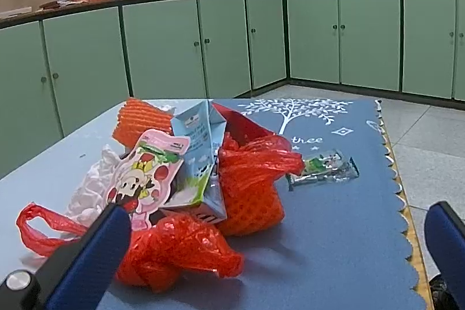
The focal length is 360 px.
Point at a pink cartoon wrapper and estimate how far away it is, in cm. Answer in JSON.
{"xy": [139, 187], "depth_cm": 30.5}
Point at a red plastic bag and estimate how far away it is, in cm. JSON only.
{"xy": [249, 168], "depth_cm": 28.1}
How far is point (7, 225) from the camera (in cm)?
31.1
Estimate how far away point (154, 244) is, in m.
0.235
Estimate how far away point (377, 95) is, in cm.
242.7
